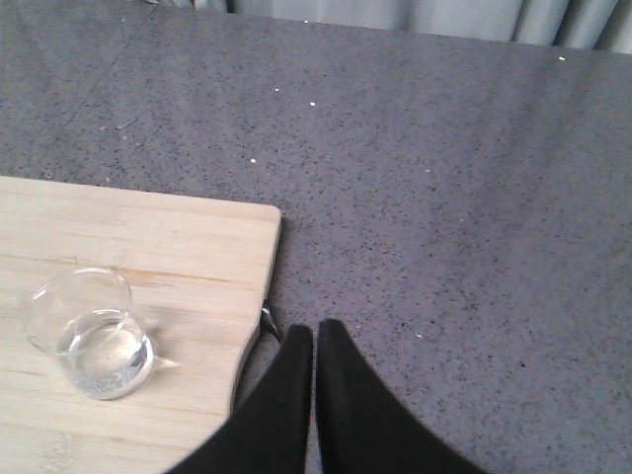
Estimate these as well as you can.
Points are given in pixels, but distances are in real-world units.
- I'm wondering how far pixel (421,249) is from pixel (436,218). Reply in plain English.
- The distance is about 3.6 cm.
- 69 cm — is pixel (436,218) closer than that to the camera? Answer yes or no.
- Yes
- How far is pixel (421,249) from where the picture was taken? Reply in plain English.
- Its depth is about 36.4 cm.
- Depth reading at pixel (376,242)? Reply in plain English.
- Somewhere near 36.7 cm.
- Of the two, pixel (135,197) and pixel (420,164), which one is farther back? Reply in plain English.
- That's pixel (420,164).
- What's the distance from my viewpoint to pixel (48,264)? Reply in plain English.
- Maybe 32.1 cm.
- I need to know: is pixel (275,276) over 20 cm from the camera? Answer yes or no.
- Yes
